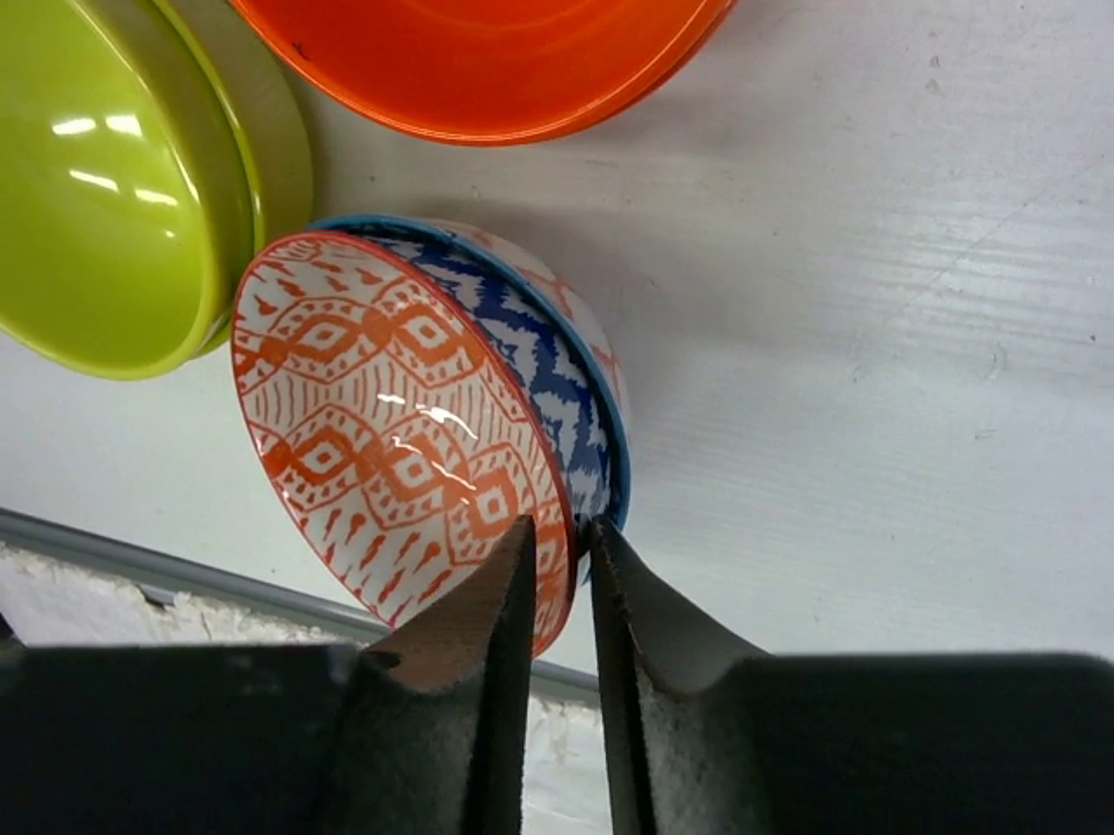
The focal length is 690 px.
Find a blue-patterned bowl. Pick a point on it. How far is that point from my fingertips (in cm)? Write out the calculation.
Where the fingertips would meet: pixel (564, 510), depth ≈ 14.9 cm
Blue-patterned bowl: pixel (540, 355), depth ≈ 13.5 cm
Ahead = object depth - fingertip depth = 13.5 - 14.9 = -1.4 cm
Right of the fingertips ≈ -0.5 cm
Down from the fingertips ≈ -3.2 cm
Straight-line distance = sqrt(ahead^2 + right^2 + down^2) = sqrt((-1.4)^2 + (-0.5)^2 + (-3.2)^2) = 3.5 cm
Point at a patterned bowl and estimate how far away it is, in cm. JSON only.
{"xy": [404, 451], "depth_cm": 20.4}
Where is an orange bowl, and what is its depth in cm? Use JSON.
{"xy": [446, 70], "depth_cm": 13.9}
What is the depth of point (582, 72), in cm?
13.0
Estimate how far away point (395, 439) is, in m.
0.204
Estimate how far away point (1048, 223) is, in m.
0.163
